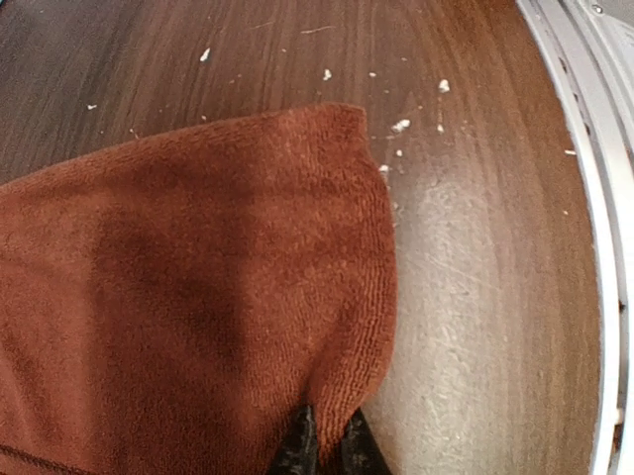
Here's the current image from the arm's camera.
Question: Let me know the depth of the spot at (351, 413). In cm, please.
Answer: 8 cm

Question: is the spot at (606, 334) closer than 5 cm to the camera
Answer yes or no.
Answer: No

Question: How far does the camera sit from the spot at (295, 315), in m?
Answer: 0.11 m

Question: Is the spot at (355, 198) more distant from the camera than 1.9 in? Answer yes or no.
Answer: Yes

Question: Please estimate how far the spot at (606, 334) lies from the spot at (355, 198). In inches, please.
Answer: 5 in

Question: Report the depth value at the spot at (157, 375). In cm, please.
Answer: 10 cm

